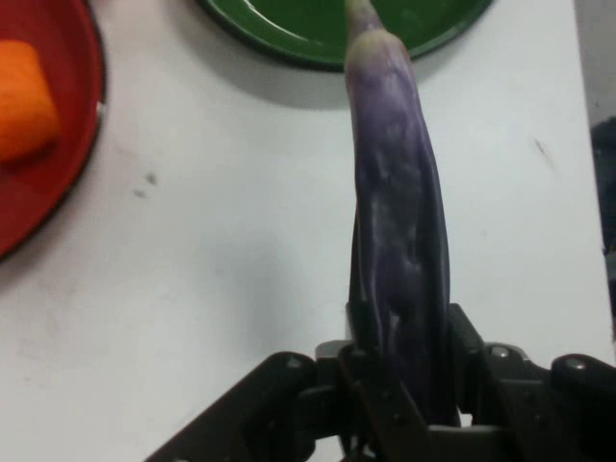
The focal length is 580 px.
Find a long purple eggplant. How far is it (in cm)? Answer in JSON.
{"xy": [400, 218], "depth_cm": 16.7}
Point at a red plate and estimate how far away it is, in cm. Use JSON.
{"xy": [61, 28], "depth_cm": 35.3}
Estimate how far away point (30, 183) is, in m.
0.34
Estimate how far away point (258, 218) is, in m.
0.35
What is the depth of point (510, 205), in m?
0.36
